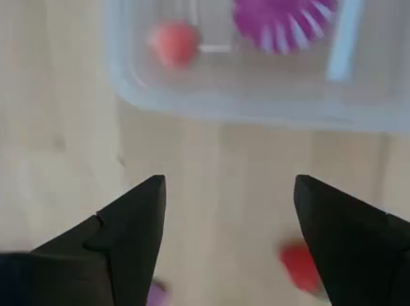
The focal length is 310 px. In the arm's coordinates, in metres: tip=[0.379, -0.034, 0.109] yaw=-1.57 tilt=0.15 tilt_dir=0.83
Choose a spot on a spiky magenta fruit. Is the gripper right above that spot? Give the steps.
Spiky magenta fruit: pixel (283, 4)
Spot straight below the gripper: (237, 125)
Gap right in the picture ≈ 0.023 m
Gap up in the picture ≈ 0.073 m
Picture right, in the arm's axes = (cos(yaw), sin(yaw)) = (cos(-1.57), sin(-1.57)) = (0.001, -1.000)
Picture up, in the arm's axes = (-sin(yaw), cos(yaw)) = (1.000, 0.001)
Move = gap right × picture right + gap up × picture up = 0.023 × (0.001, -1.000) + 0.073 × (1.000, 0.001) = (0.073, -0.023) m
New position = tip + move = (0.379, -0.034) + (0.073, -0.023) = (0.452, -0.057) m
Distance to move = √(0.073² + (-0.023)²) = 0.077 m
Lined up (within 0.02 m)? 0.077 ≥ 0.02, so no
